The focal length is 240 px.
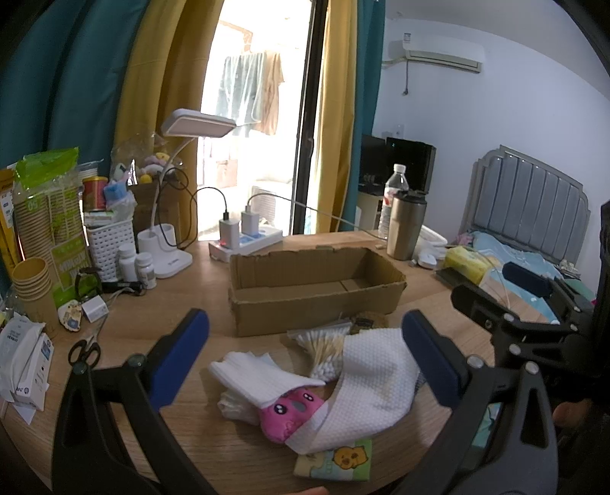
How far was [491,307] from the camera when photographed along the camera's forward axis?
0.332 feet

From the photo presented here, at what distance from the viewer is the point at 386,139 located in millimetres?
1863

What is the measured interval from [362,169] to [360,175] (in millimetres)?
58

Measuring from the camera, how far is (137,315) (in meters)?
0.288

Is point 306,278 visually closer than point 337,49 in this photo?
Yes

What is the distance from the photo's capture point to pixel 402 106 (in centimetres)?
184.3

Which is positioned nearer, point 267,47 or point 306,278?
point 306,278

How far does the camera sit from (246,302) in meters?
0.264

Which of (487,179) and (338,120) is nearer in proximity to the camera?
(338,120)

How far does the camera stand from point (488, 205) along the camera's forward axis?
1.643 meters

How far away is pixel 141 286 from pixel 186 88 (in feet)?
1.662

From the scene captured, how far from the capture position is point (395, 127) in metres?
1.908

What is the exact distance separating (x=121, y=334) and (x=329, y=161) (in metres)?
1.088

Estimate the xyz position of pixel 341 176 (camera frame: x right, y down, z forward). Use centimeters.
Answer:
(20.1, -37.2, 119.6)

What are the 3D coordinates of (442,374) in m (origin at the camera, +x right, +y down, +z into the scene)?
(0.053, 0.049, 0.068)

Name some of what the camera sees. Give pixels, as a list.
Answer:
- cartoon tissue pack [338,462]
- cardboard box [317,289]

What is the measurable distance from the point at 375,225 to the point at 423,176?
741 mm

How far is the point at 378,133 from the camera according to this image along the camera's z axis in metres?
2.043
